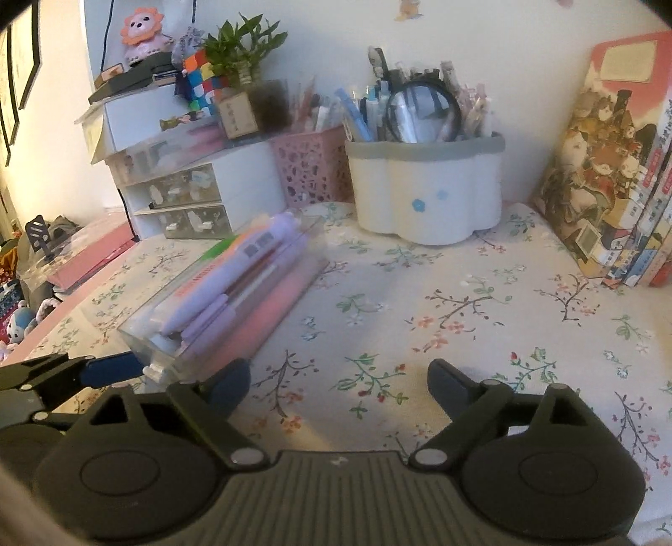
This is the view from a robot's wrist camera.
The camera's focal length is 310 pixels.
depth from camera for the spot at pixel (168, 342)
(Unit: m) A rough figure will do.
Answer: 0.15
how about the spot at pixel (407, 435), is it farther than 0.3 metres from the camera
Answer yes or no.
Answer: no
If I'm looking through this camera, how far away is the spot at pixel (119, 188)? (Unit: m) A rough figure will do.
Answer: 0.37
